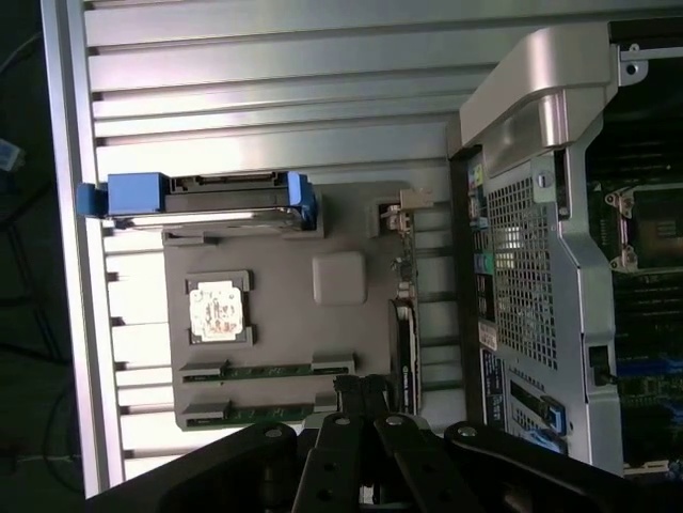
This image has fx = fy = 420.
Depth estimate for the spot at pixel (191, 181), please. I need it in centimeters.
That's 21.6 centimeters.
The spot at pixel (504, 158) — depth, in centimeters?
I'd say 28.0 centimeters.
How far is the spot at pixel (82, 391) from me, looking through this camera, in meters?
0.370 meters.
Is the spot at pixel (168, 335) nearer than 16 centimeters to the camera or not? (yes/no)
No
